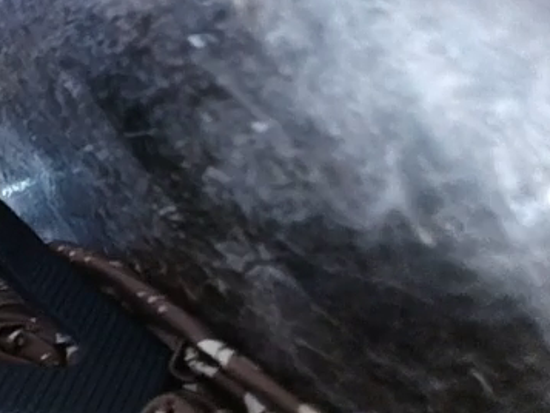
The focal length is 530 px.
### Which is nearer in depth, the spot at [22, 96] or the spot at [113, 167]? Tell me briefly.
The spot at [113, 167], it seems.

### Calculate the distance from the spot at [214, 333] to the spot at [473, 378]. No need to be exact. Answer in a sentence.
I'd say 46 mm.

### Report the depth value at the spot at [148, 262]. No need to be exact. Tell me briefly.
About 89 mm from the camera.

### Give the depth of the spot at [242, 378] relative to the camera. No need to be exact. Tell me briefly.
Roughly 72 mm from the viewpoint.

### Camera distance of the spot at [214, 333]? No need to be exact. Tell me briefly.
80 mm, roughly.

